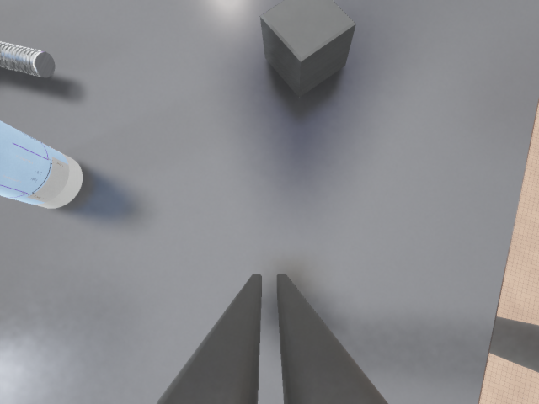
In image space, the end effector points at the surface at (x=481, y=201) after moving up.
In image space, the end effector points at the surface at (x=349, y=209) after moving up.
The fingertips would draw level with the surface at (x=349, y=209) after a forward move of 9.6 centimeters.
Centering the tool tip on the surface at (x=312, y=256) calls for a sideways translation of 3.0 centimeters to the right.
